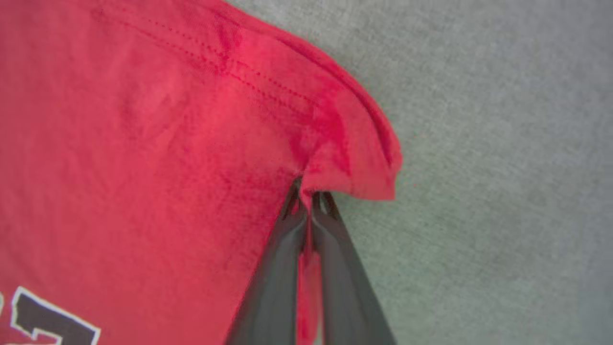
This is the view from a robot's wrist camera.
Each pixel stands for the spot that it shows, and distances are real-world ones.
Pixel [391, 222] and pixel [77, 39] sit about 14 centimetres from each other.
Measured from the camera, pixel [154, 182] is 9 centimetres away.
Pixel [238, 230] sits 10 centimetres from the camera.
Along the camera's viewing axis, pixel [77, 39] is 8 centimetres out.
